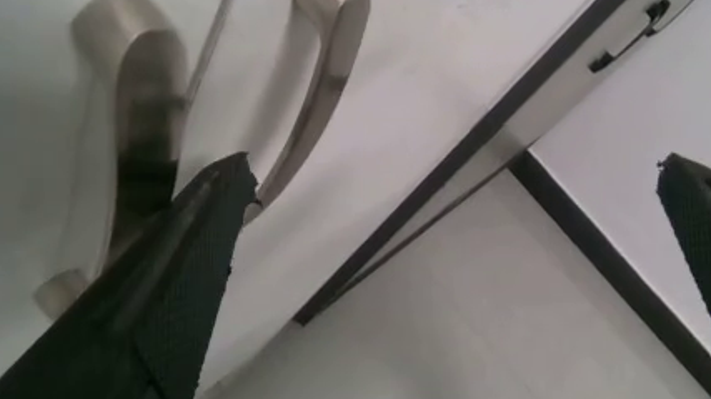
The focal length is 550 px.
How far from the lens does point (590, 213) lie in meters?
1.188

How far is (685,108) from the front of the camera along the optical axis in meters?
1.006

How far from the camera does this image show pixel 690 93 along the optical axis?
0.993 metres

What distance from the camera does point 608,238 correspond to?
46.24 inches

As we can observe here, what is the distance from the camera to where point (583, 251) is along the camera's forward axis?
4.033 feet

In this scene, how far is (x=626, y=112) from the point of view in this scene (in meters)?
1.084
